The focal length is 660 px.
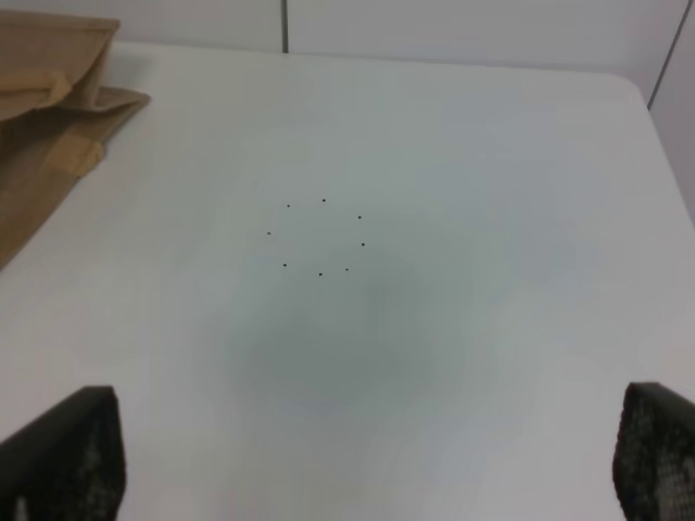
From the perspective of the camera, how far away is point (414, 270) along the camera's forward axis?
19.87 inches

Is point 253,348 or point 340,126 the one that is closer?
point 253,348

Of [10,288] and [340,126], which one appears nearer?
[10,288]

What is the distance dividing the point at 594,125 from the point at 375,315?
12.31 inches

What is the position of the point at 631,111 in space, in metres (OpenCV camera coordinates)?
(0.273, -0.146, 0.648)

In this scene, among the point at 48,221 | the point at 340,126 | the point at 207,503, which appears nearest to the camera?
the point at 207,503

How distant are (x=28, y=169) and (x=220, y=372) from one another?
270mm

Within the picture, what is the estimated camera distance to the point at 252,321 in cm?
47.0

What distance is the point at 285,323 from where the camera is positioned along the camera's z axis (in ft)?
1.539

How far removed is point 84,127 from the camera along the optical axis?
1.985ft

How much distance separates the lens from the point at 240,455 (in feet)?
1.322

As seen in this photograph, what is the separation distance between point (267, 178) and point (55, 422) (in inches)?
19.07

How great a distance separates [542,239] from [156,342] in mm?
304

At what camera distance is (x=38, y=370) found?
44.0 cm

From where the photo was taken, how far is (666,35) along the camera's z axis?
670mm

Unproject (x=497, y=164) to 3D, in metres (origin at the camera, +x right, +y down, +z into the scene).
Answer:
(0.132, -0.086, 0.590)

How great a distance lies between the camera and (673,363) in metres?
0.455

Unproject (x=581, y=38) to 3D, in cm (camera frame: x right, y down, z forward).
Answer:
(23.7, -22.8, 68.3)

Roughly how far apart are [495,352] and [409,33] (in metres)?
0.385

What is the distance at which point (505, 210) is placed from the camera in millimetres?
551

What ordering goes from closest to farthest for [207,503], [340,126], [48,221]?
1. [207,503]
2. [48,221]
3. [340,126]

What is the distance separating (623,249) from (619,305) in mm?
59

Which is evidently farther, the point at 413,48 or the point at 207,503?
the point at 413,48
